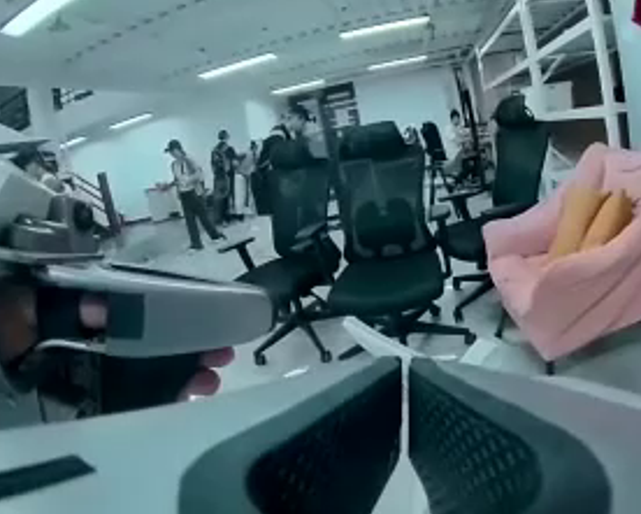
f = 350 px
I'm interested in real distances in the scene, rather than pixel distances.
Measured point to point, point (528,347) and point (305,91) are 15.0ft apart.
Relative to the camera, point (198,387) sits at a depth of 0.7ft.
The distance separating point (279,212) and point (375,240) is roughly 2.1ft.
